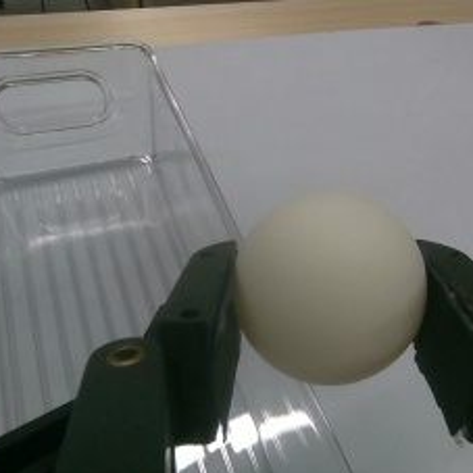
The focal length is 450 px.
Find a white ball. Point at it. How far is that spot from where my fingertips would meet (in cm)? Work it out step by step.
Where the fingertips would meet: at (322, 276), depth ≈ 11.2 cm
White ball: at (332, 288), depth ≈ 6.9 cm
Ahead = object depth - fingertip depth = 6.9 - 11.2 = -4.3 cm
Right of the fingertips ≈ -0.3 cm
Down from the fingertips ≈ -0.1 cm
Straight-line distance = √(ahead² + right² + down²) = √((-4.3)² + (-0.3)² + (-0.1)²) = 4.3 cm
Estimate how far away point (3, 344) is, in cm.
19.6
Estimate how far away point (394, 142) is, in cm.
32.2
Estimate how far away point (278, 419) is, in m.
0.194
